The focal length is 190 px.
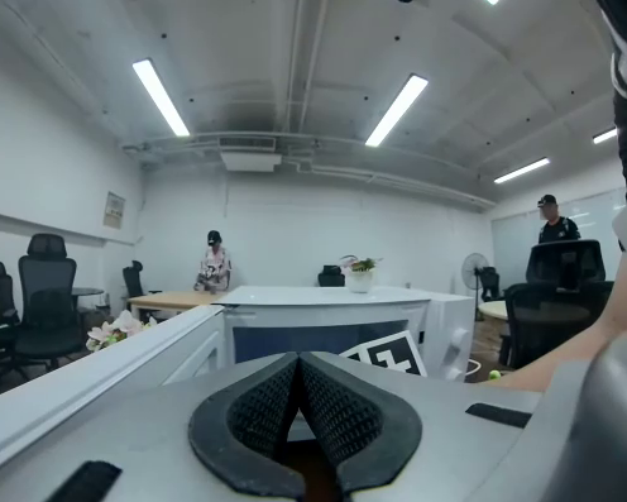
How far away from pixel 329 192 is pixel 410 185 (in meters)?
1.624

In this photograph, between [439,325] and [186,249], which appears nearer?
[439,325]

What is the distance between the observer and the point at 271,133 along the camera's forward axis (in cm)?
238.1

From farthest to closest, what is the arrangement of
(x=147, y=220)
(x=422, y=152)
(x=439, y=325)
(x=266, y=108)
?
(x=422, y=152), (x=147, y=220), (x=266, y=108), (x=439, y=325)

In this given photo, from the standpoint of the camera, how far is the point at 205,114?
7.692 feet

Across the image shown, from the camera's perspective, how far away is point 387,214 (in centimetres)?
371.5

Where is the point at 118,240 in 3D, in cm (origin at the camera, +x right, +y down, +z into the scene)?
(-328.5, -21.3, 229.0)

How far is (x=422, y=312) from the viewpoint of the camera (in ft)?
1.155

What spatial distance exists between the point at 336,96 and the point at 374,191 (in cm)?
189.3

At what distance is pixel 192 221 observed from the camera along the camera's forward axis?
3046 millimetres

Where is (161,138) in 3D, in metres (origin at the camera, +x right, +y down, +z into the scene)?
(-2.178, -1.702, 2.071)

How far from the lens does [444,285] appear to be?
3828 millimetres

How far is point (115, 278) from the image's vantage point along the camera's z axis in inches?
88.35

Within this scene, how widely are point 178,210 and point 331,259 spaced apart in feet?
9.814

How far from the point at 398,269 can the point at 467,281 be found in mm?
1518

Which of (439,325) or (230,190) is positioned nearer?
(439,325)

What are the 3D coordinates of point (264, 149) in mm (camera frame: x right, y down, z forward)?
(-709, -1546, 2658)

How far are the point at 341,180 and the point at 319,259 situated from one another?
1614 millimetres

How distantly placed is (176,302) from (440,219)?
4936 mm

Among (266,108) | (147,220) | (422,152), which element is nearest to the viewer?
(266,108)

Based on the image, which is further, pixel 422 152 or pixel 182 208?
pixel 422 152

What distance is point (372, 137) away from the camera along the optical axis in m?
2.347

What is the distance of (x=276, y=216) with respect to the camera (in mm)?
3332
